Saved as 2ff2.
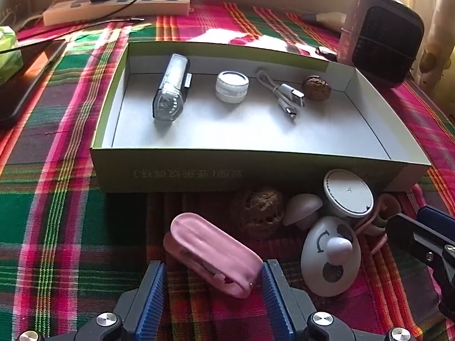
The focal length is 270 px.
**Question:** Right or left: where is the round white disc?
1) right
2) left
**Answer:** 1

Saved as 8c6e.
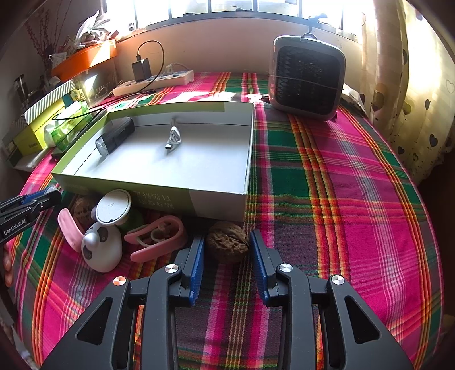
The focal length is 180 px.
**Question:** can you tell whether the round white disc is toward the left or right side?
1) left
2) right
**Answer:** 1

